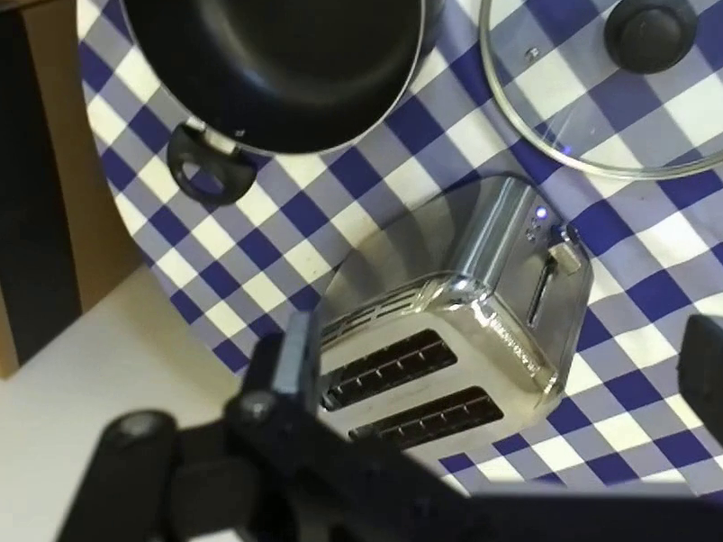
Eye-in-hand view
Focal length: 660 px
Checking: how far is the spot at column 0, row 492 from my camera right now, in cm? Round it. 98 cm
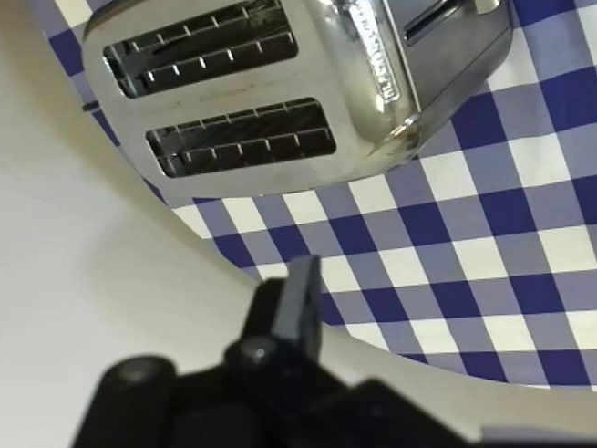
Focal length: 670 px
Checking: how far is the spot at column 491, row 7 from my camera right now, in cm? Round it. 40 cm
